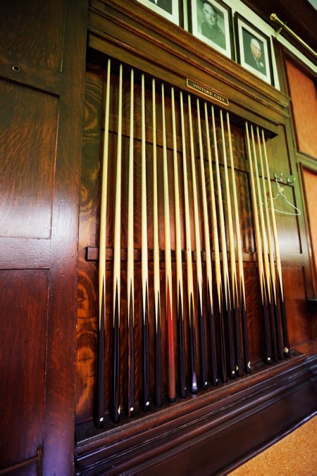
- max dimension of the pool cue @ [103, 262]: 50.6 in.
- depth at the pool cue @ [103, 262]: 37.9 in.
